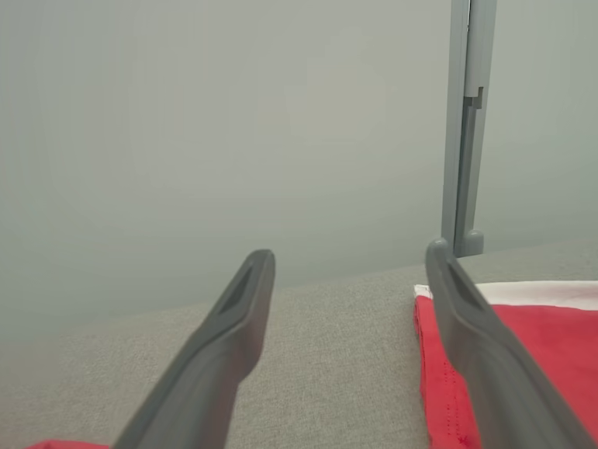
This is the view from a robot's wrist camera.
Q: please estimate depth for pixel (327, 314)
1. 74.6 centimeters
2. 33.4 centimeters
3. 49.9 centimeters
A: 2.
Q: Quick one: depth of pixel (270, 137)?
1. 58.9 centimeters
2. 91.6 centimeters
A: 1.
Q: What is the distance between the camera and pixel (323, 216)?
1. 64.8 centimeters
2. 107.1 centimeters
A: 1.
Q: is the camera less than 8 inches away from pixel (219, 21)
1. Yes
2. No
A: 2.
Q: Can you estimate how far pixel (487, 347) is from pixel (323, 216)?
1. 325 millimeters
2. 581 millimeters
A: 2.
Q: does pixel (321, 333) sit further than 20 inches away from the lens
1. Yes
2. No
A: 2.
